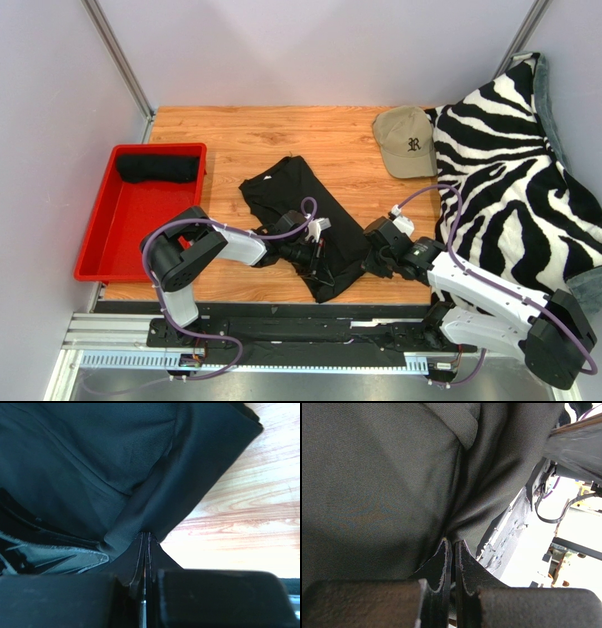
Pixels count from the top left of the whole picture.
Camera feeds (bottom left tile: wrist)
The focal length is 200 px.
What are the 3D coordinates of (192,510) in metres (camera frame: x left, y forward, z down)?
(-0.035, 0.168, -0.004)

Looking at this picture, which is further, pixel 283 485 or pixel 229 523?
pixel 229 523

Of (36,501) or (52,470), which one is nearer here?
(52,470)

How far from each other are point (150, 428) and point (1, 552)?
15.5 cm

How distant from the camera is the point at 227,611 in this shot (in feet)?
0.100

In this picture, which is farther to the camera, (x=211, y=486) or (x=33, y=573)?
(x=33, y=573)

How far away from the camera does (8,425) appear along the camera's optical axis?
0.665ft

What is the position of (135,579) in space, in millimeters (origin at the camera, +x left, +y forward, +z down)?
(5, 68, 22)

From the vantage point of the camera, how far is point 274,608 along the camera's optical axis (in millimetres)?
31

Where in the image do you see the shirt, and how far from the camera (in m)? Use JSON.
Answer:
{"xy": [89, 459], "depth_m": 0.186}

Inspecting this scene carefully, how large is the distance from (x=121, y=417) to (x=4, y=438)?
14.5 centimetres

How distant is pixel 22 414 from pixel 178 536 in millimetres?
189

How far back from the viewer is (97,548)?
0.706 ft

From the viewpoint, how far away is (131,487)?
7.29 inches

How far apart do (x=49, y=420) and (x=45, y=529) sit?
10.1 cm

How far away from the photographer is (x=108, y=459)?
0.594 ft

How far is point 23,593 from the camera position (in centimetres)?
3.2

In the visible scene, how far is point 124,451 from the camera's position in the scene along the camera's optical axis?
0.171 metres
